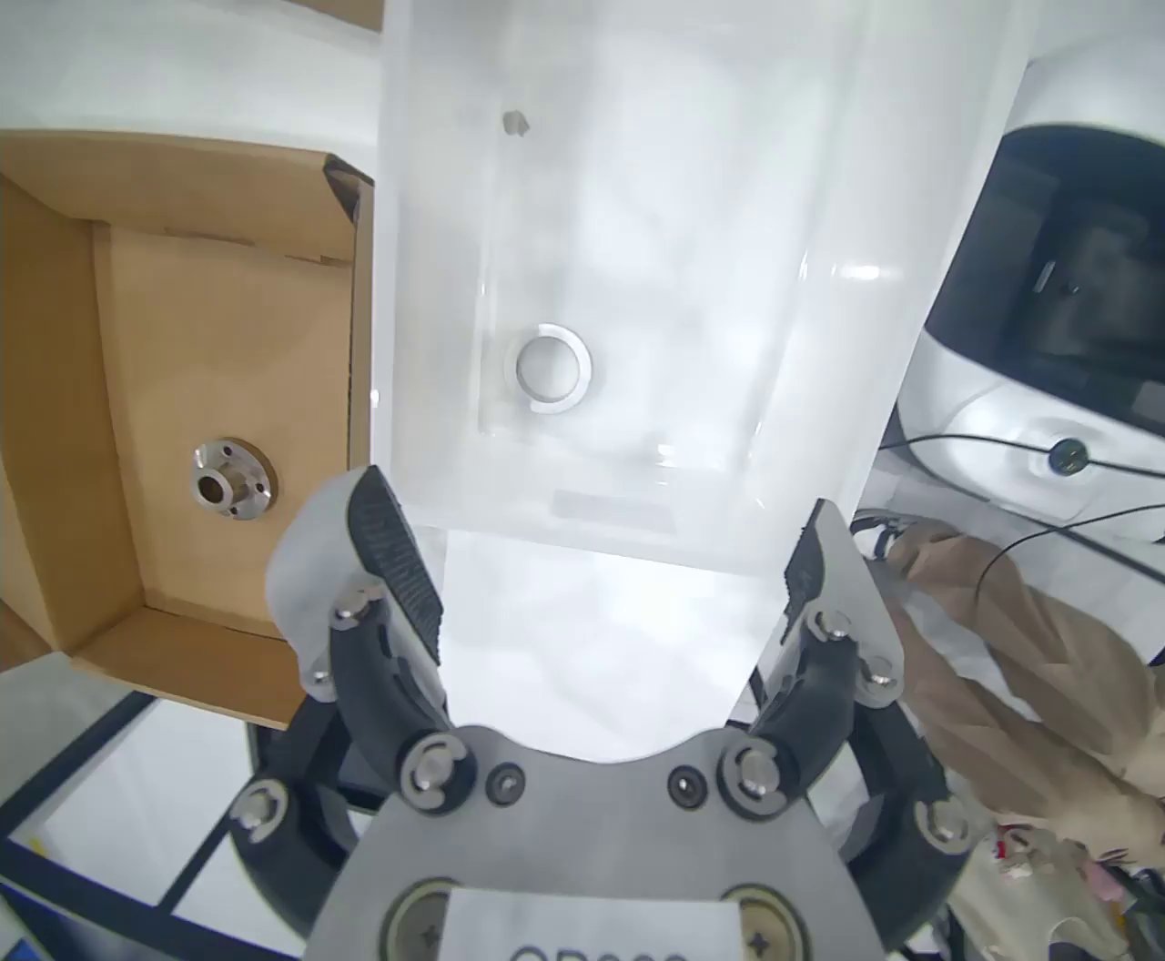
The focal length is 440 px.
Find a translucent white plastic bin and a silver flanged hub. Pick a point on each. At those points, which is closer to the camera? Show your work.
Translucent white plastic bin: at (437, 271), depth: about 22.9 cm
Silver flanged hub: at (230, 477), depth: about 27.4 cm
Compare the depths: 22.9 < 27.4
Answer: translucent white plastic bin
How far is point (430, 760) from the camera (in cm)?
6.0
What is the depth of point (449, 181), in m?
0.209
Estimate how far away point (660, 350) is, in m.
0.251
